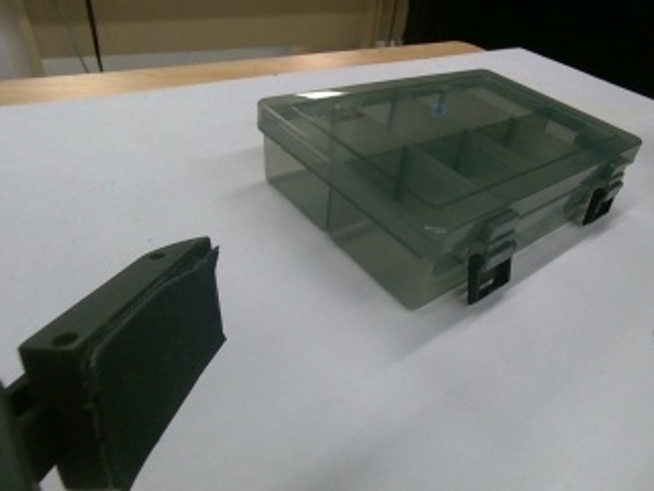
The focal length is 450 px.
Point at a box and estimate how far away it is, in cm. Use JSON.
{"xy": [440, 168], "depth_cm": 21.6}
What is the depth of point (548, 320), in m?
0.21
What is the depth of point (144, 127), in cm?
28.5
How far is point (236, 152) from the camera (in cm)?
28.0
